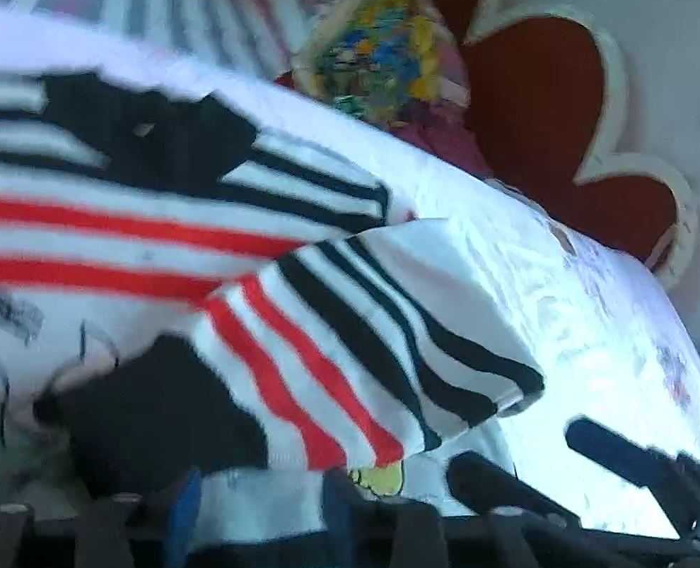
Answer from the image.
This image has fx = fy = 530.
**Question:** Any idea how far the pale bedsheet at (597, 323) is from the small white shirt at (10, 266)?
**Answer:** approx. 65.5 cm

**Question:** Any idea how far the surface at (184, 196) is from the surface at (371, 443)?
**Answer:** approx. 16.8 cm

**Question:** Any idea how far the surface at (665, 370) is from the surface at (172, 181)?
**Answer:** approx. 80.0 cm

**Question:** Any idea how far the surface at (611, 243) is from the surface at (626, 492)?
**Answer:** approx. 104.6 cm

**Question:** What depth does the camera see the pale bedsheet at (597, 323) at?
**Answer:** approx. 63.8 cm

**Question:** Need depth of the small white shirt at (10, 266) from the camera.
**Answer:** approx. 18.6 cm

